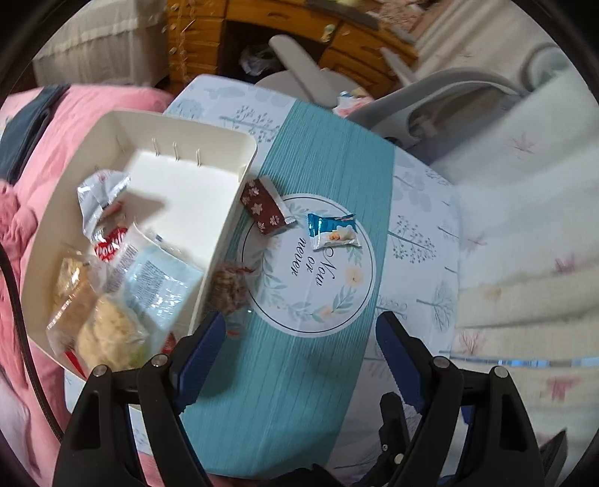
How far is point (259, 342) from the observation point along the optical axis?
0.885 ft

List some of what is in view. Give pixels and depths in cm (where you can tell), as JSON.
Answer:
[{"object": "blue-and-white packet", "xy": [333, 230], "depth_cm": 31.3}, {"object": "brownish wrapped snack", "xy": [228, 290], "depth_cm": 24.5}, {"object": "red label", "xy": [111, 246], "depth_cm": 22.2}, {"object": "cream tray", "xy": [221, 240]}]

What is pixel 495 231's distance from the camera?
1.122 ft

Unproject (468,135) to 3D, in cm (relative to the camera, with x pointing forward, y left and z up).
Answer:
(36.4, -38.7, 26.7)

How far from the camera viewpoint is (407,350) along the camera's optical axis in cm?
7.7

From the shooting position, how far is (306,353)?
0.930 ft

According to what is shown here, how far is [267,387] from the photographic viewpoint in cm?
25.8

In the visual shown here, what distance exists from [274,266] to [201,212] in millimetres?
120

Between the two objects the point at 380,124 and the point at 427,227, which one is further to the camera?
the point at 380,124

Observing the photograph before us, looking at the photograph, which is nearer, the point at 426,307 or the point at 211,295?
the point at 211,295

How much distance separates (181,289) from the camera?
7.81 inches

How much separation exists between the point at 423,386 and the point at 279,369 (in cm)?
24.1

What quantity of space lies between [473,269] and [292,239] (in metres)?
0.376

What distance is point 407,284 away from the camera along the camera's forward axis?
1.166 ft

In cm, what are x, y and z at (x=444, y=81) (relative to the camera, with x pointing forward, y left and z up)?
(23.2, -23.4, 27.4)

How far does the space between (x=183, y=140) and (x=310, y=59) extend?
0.341 metres

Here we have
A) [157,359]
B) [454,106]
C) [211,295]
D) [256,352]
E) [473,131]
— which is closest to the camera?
[157,359]

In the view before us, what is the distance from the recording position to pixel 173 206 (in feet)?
0.892
